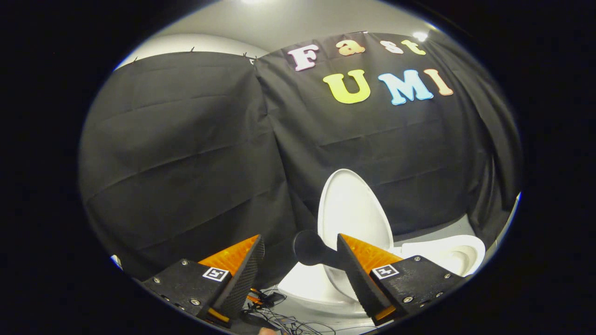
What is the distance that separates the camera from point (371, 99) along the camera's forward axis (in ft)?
2.812

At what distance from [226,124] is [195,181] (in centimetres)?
41.6

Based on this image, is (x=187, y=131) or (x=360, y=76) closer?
(x=187, y=131)

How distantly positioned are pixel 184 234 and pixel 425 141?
1.506m

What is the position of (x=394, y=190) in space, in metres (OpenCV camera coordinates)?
(0.611, 0.128, 0.885)

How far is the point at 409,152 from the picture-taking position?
81.8 centimetres

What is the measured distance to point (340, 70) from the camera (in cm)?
88.3

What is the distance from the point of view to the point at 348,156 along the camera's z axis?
3.142ft

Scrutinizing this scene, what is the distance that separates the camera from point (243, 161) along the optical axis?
0.812 meters

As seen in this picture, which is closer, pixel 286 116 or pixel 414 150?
pixel 414 150

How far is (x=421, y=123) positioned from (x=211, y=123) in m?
1.315

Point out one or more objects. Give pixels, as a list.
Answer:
- round black knob-like handle [309, 249]

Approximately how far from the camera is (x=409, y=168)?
2.730ft

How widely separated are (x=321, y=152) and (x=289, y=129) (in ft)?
0.951

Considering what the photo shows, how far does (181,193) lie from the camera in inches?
20.65

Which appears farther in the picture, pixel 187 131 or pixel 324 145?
pixel 324 145

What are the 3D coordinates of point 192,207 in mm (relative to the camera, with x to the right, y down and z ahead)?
(-504, 178, 550)

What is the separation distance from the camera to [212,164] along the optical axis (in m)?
0.672
